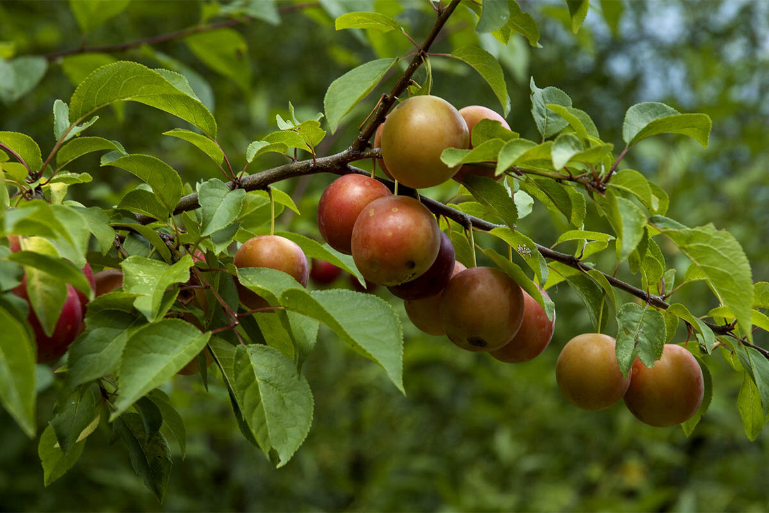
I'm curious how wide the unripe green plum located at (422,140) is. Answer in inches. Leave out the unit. 1.2
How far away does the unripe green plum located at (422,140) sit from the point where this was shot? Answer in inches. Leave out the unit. 13.2
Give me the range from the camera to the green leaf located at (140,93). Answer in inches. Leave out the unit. 14.0
